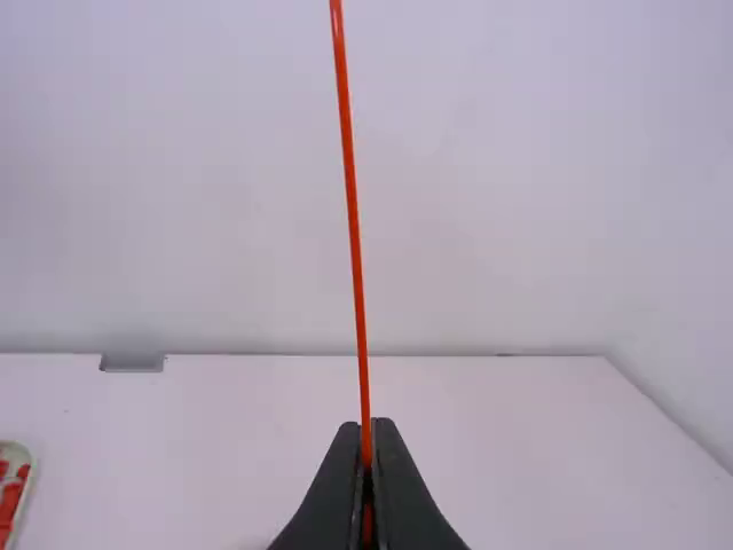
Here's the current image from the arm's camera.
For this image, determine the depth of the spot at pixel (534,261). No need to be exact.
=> 690 millimeters.
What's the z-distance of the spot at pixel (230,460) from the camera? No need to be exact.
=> 443 millimeters.
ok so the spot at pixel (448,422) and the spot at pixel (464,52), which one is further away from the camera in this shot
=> The spot at pixel (448,422).
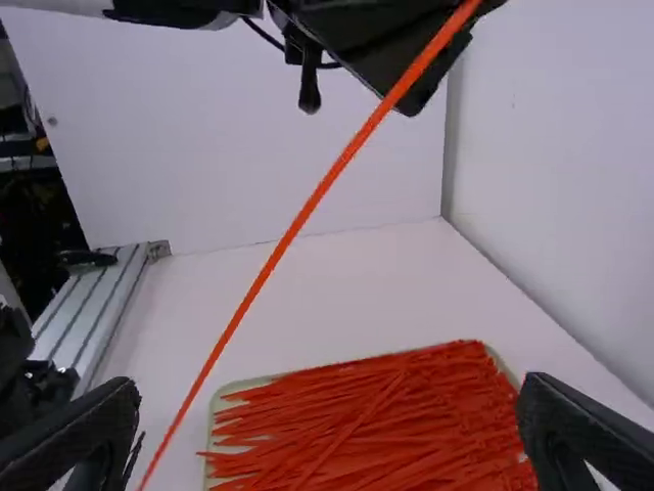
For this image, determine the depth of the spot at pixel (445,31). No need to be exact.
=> 122 millimeters.
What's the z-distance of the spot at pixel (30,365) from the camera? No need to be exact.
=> 499 millimeters.
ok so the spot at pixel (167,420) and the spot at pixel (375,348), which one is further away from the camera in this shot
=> The spot at pixel (375,348).
